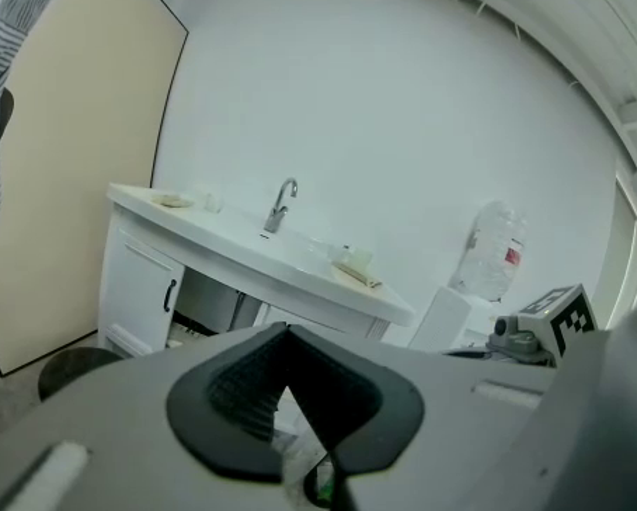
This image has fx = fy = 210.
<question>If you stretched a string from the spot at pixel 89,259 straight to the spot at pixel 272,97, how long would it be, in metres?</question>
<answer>approx. 1.175 metres</answer>
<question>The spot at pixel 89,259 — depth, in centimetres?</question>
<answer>approx. 61.7 centimetres</answer>
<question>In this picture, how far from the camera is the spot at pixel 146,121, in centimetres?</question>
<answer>approx. 73.0 centimetres</answer>
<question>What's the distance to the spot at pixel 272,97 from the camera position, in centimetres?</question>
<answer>approx. 85.3 centimetres</answer>
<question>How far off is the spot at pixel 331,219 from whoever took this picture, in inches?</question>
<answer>approx. 39.2 inches</answer>
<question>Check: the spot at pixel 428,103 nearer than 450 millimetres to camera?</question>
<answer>no</answer>
